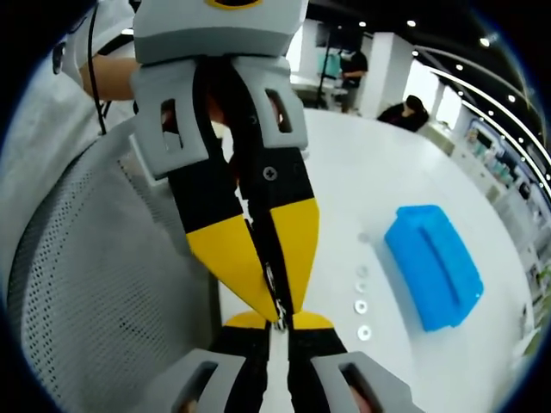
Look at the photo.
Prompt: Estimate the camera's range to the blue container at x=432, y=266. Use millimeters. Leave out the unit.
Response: 142

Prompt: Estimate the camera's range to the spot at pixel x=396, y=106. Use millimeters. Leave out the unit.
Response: 1269

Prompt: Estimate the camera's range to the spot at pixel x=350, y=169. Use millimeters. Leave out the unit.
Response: 349

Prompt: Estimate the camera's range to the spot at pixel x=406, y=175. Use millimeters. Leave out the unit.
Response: 371

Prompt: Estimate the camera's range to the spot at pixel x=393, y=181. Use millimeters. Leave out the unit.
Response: 343

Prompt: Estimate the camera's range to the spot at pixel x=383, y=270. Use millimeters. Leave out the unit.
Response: 198

